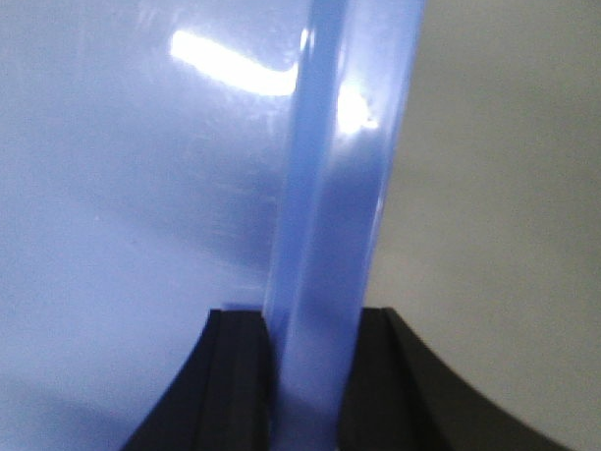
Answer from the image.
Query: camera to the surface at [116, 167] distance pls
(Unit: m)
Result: Estimated at 0.132 meters.
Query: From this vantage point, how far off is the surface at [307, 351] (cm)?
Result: It's 9.0 centimeters away.
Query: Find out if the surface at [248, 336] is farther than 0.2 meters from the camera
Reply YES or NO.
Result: NO.
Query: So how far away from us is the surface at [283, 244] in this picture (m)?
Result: 0.140 meters from the camera.
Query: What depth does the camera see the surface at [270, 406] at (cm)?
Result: I'd say 9.6 centimeters.
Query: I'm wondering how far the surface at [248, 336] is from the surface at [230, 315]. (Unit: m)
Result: Estimated: 0.010 meters.
